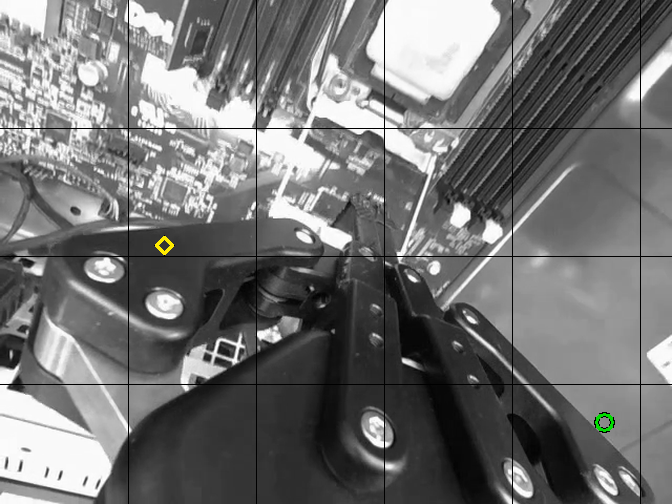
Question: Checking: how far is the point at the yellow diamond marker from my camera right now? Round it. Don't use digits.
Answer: Eight centimetres.

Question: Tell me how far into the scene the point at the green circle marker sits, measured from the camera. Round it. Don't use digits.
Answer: Thirteen centimetres.

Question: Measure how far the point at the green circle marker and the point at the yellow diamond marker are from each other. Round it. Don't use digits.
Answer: Fourteen centimetres.

